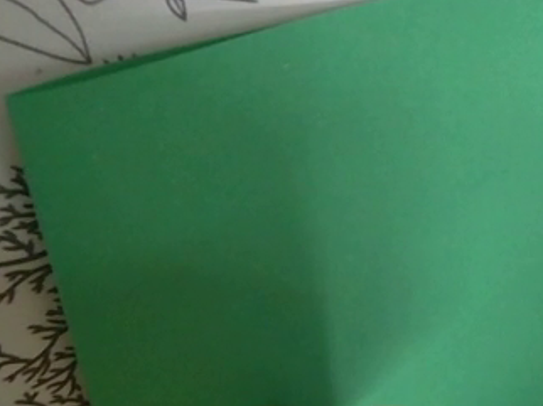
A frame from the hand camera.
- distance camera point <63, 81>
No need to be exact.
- 0.06 metres
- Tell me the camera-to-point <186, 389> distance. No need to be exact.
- 0.08 metres
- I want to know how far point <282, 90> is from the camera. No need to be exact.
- 0.08 metres
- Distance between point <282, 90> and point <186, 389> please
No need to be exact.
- 0.04 metres
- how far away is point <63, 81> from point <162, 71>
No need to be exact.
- 0.01 metres
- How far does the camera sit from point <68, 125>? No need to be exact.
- 0.06 metres
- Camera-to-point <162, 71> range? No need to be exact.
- 0.07 metres
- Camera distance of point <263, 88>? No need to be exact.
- 0.07 metres
